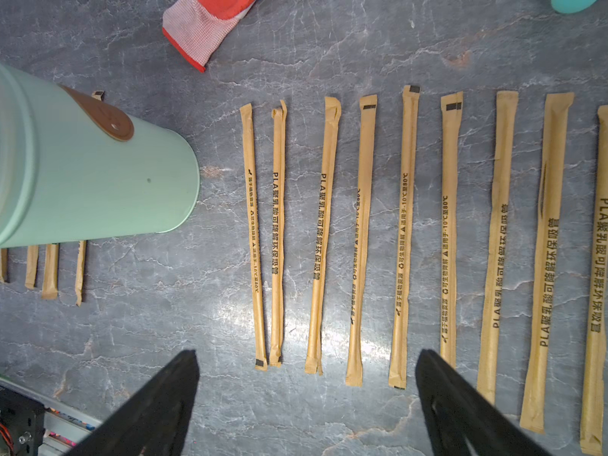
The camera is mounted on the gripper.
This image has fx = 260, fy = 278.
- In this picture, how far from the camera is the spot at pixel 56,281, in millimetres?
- 321 mm
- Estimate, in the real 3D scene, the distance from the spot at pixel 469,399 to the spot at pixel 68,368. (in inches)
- 17.4 in
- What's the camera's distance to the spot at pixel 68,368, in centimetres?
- 32.5 cm
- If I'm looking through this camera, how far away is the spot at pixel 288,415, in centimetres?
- 25.2 cm
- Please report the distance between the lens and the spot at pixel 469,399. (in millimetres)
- 73 mm
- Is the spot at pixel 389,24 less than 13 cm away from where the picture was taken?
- no
